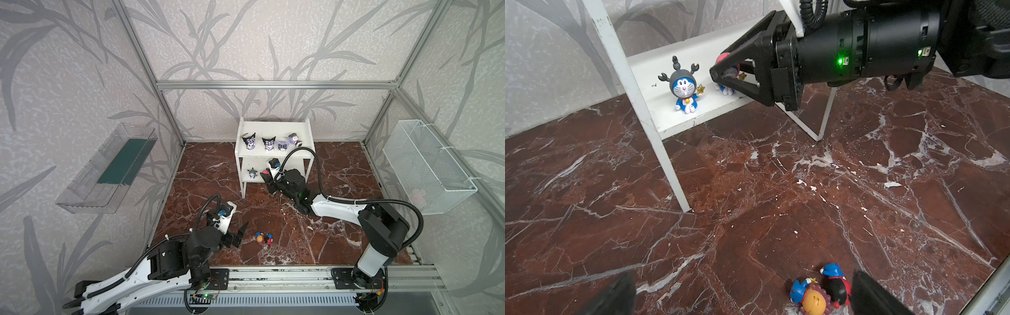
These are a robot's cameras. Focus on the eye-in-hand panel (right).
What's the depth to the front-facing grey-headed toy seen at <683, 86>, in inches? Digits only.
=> 9.2
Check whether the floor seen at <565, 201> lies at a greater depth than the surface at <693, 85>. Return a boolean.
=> True
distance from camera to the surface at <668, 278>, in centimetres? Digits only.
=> 29.8
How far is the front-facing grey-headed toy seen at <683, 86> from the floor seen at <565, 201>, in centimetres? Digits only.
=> 33.0
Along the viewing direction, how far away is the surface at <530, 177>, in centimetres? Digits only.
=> 40.1
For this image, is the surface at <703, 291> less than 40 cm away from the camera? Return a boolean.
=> True
